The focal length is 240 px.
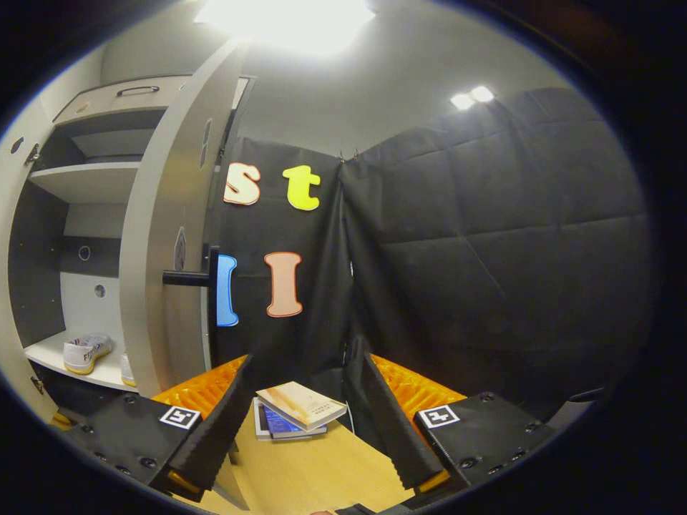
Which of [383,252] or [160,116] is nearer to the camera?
[160,116]

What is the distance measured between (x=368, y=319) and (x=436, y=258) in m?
0.467

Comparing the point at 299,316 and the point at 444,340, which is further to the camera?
the point at 299,316

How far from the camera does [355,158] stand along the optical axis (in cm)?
114.6

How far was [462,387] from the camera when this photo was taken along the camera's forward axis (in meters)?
0.509

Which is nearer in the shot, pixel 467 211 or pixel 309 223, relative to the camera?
pixel 467 211

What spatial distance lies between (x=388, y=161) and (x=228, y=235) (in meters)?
0.793

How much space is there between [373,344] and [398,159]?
2.927 ft

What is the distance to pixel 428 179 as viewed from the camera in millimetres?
736

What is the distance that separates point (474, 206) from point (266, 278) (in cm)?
88.1

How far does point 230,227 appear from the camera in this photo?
0.900 metres

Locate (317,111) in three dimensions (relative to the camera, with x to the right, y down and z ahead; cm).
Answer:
(-11.7, -103.0, 114.3)

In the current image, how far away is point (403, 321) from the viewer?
77.6 centimetres

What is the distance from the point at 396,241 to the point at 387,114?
3.363 feet

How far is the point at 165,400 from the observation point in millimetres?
59

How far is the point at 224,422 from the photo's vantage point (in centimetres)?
6.4

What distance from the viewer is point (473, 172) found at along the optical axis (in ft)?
1.929

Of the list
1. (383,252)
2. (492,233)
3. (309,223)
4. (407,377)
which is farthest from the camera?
(309,223)

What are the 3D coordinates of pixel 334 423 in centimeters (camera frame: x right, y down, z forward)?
(-0.1, 66.0, 60.9)

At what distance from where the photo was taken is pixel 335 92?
3.647ft

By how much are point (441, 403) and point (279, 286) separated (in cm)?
99.3

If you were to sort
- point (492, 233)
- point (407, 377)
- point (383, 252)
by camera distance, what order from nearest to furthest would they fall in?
point (407, 377), point (492, 233), point (383, 252)

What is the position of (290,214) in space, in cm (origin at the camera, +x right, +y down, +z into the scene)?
(-25.4, -23.6, 107.2)
